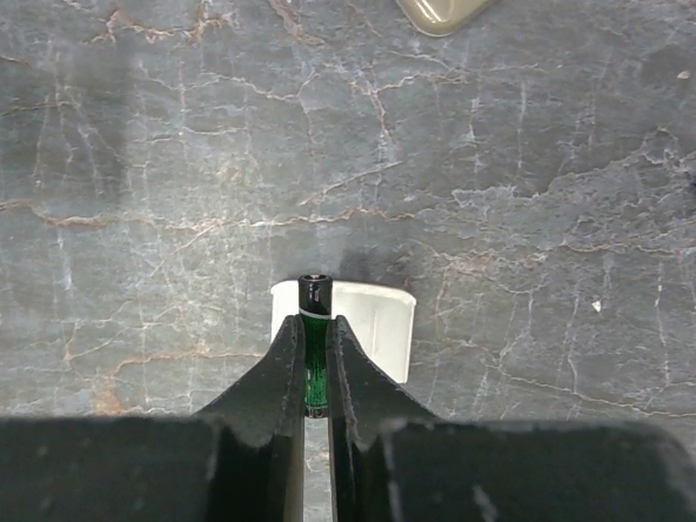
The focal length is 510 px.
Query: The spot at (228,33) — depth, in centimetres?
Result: 16.6 centimetres
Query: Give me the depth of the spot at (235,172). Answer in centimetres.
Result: 17.4 centimetres
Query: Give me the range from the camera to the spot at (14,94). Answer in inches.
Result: 6.8 inches
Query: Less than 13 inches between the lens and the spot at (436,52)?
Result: yes
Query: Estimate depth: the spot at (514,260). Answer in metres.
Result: 0.173 metres
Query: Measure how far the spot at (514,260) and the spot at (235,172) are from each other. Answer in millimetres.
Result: 99 millimetres
